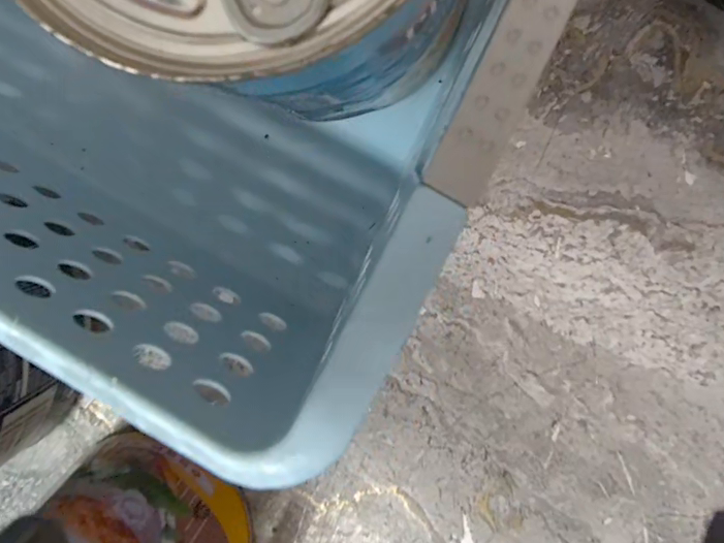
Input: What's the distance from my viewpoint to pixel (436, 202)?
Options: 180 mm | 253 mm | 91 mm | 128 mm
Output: 128 mm
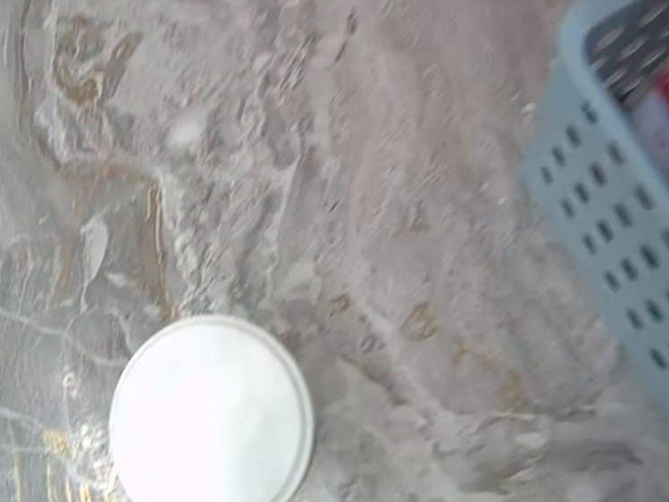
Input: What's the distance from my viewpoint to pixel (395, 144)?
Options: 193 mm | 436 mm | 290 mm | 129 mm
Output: 290 mm
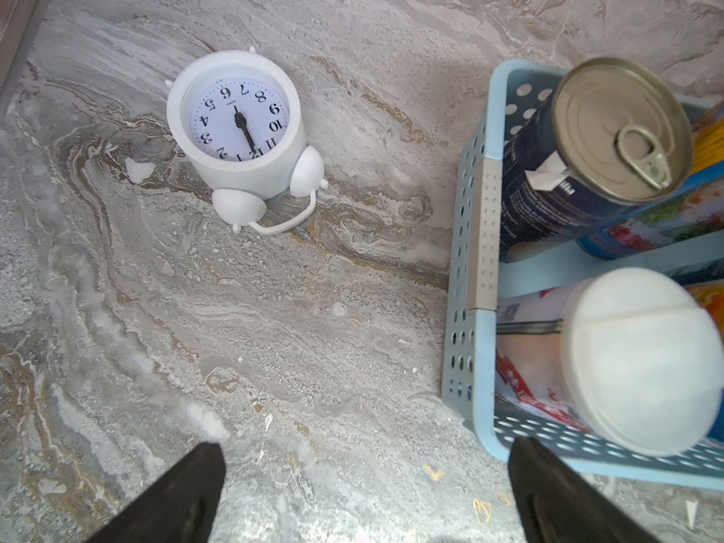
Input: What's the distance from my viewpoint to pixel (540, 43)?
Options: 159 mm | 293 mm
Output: 293 mm
